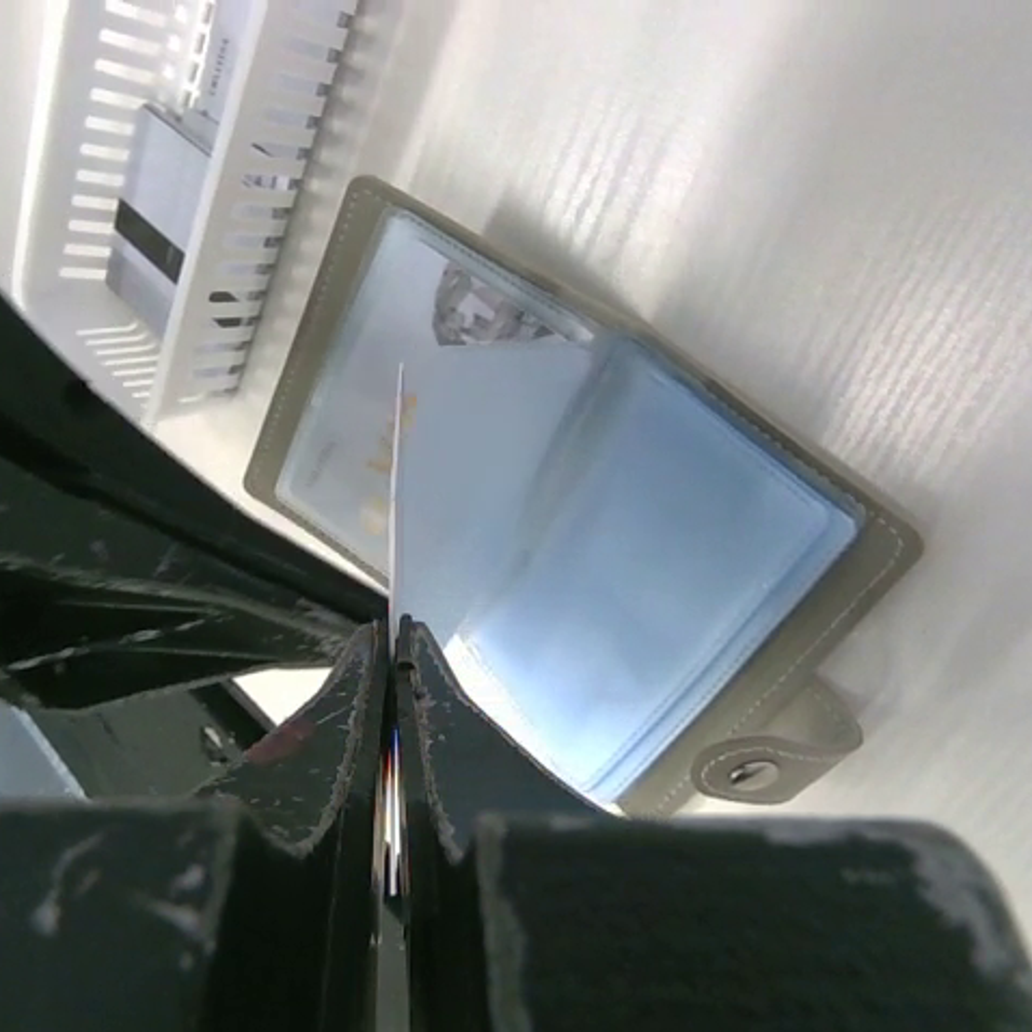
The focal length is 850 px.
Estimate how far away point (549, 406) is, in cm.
20.9
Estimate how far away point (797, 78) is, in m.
0.172
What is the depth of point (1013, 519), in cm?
15.9
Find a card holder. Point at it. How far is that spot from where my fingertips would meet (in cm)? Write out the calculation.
Where the fingertips would meet: pixel (395, 640), depth ≈ 14.9 cm
Card holder: pixel (586, 473), depth ≈ 20.9 cm
Forward = object depth − fingertip depth = 20.9 − 14.9 = 6.0 cm
Right of the fingertips ≈ 4.5 cm
Down from the fingertips ≈ -3.3 cm
Total distance = √(forward² + right² + down²) = √(6.0² + 4.5² + (-3.3)²) = 8.2 cm
